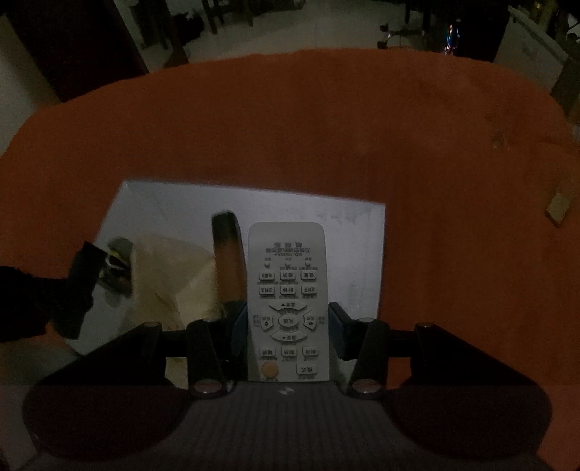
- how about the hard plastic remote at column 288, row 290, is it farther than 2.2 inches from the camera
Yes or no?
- yes
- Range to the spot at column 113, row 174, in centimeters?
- The camera is 39.5 centimeters from the spot at column 113, row 174.
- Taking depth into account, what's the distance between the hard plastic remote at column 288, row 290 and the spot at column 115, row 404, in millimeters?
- Looks like 95 millimeters.
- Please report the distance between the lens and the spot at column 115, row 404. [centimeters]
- Depth: 4.6 centimeters.
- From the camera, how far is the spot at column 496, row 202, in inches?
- Its depth is about 11.4 inches.
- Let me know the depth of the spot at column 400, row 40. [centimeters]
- Close to 124.6 centimeters.
